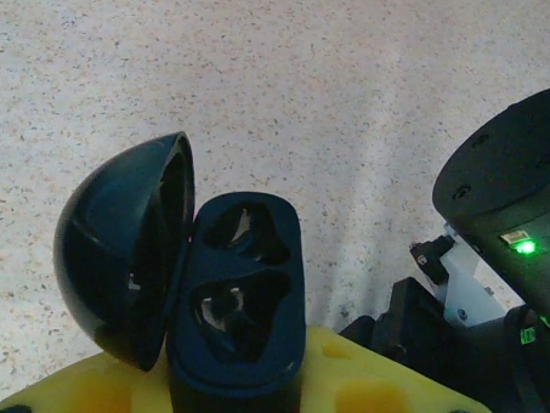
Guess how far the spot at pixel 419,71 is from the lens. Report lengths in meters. 0.476 m
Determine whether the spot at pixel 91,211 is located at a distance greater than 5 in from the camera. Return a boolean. false
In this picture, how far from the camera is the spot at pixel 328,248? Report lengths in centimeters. 34.5 cm
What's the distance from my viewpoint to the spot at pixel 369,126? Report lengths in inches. 16.3 in
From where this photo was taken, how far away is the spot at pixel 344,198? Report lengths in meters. 0.370 m
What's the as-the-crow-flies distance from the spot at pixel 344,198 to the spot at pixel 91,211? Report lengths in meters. 0.316 m
